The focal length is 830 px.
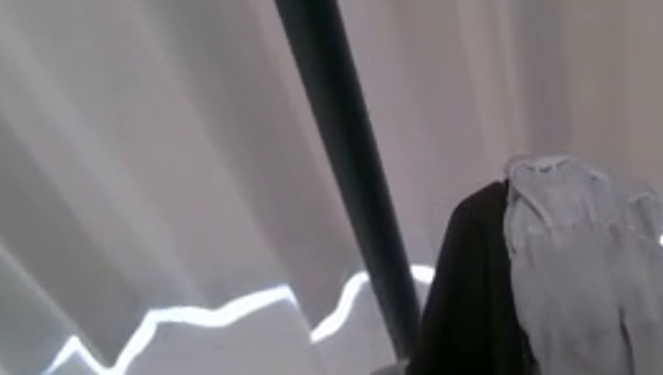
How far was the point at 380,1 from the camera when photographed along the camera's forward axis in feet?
3.529

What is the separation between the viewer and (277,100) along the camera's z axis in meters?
1.211

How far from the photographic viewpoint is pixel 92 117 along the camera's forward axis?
1222 mm

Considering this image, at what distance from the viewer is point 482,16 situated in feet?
3.504

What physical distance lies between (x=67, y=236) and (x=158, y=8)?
48.9cm

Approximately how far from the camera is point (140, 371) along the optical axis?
4.905 feet

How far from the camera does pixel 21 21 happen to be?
1.113m

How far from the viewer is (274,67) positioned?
1.180m

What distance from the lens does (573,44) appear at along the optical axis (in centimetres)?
112.5

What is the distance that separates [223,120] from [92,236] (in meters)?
0.372

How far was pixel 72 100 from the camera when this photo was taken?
1204 millimetres

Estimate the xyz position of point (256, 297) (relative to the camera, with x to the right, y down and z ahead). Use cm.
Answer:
(-12.7, 19.8, 150.1)

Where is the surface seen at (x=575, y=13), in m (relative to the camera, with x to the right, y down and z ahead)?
(0.330, -0.234, 1.091)

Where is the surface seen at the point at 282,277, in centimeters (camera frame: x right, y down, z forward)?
(-7.6, 15.0, 139.0)

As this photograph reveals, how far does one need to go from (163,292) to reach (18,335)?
0.802 ft
